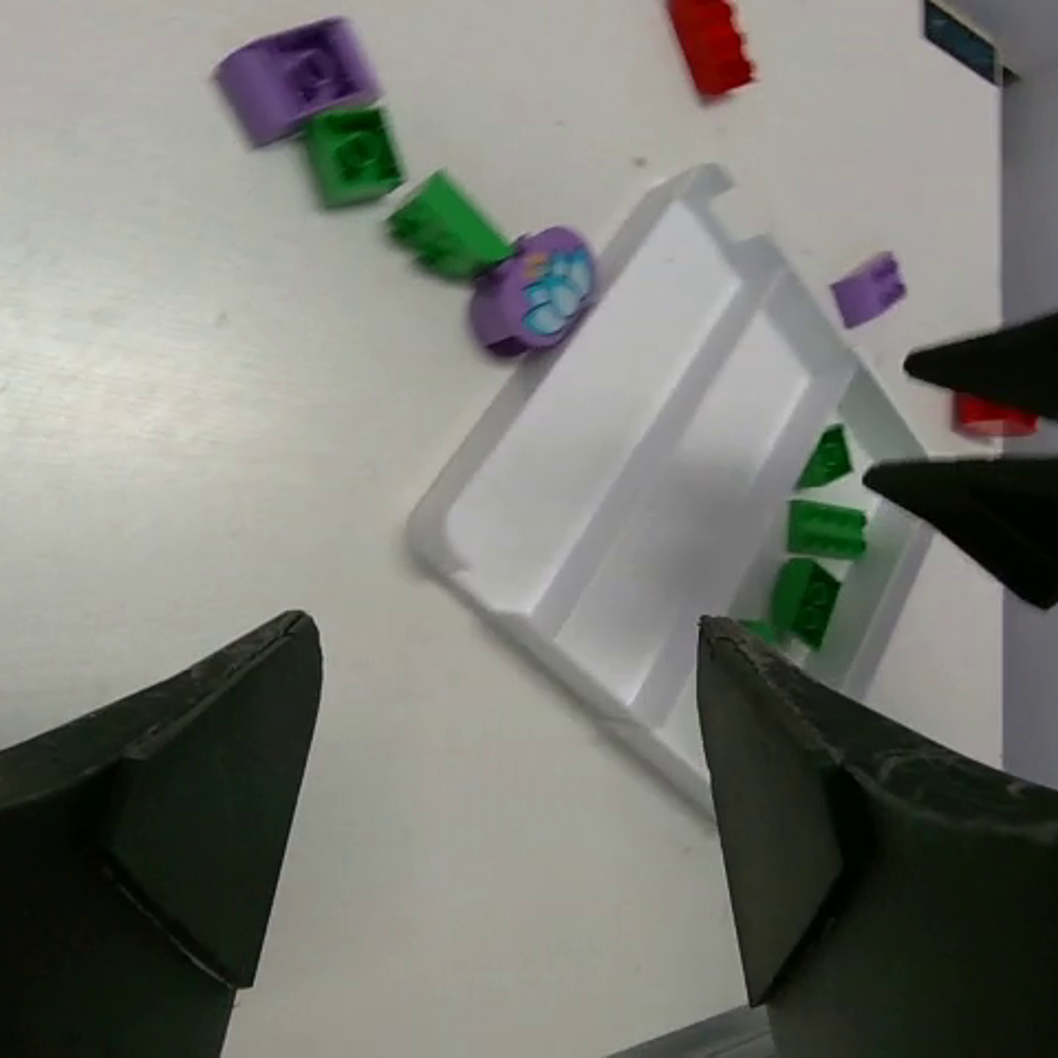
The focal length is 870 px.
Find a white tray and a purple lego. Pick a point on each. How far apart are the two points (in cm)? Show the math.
White tray: pixel (609, 508), depth ~ 45.2 cm
Purple lego: pixel (305, 71), depth ~ 34.8 cm
Difference in the image plane ~ 21.8 cm
Depth difference = 45.2 - 34.8 = 10.4 cm
Straight-line distance = sqrt(difference in the image plane**2 + depth difference**2) = sqrt(21.8**2 + 10.4**2) = 24.2 cm
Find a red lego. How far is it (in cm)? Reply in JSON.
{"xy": [717, 60], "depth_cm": 48.6}
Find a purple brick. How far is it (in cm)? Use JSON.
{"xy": [873, 287], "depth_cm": 56.6}
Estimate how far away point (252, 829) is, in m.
0.115
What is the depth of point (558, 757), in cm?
43.6
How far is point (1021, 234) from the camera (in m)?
0.741
